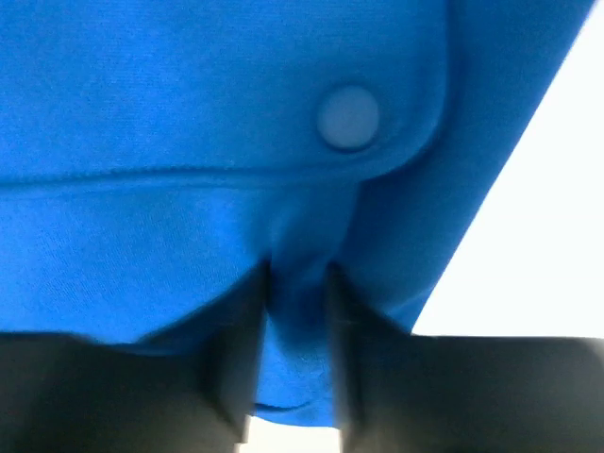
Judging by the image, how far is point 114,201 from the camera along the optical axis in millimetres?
110

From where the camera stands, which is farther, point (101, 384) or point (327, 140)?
point (327, 140)

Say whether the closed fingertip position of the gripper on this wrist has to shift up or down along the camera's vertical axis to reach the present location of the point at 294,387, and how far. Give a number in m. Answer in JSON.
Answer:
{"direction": "down", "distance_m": 0.049}

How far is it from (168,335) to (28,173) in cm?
7.1

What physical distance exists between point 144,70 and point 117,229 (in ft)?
0.169

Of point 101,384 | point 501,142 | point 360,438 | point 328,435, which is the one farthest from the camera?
point 328,435

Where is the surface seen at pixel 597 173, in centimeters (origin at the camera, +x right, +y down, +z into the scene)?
(9.8, -1.9, 11.7)

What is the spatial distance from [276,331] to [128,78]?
97mm

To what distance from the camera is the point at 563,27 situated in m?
0.080

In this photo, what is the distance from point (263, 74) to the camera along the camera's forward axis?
0.093 meters

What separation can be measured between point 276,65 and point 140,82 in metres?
0.036

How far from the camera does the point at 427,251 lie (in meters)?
0.112

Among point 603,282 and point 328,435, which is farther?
point 328,435

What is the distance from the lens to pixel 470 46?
0.283 feet

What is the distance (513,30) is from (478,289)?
0.338ft

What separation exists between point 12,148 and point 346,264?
0.104m

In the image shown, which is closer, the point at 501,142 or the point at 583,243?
the point at 501,142

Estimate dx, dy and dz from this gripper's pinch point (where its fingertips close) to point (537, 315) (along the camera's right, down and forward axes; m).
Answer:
(0.109, 0.020, 0.009)

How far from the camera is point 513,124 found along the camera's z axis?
9.2 cm

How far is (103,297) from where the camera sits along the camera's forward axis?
131mm

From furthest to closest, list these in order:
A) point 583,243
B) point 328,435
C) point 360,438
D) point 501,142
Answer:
1. point 328,435
2. point 583,243
3. point 501,142
4. point 360,438

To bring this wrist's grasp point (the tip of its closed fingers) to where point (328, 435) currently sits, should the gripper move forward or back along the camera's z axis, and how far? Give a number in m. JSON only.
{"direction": "forward", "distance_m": 0.083}

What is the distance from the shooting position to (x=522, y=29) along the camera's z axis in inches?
3.17

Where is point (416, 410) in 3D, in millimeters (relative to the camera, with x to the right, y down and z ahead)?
(11, 18, 35)

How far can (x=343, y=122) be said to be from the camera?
0.324 ft

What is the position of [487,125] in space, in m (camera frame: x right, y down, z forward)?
(0.048, -0.027, 0.094)

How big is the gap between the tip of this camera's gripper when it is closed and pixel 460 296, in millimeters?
74
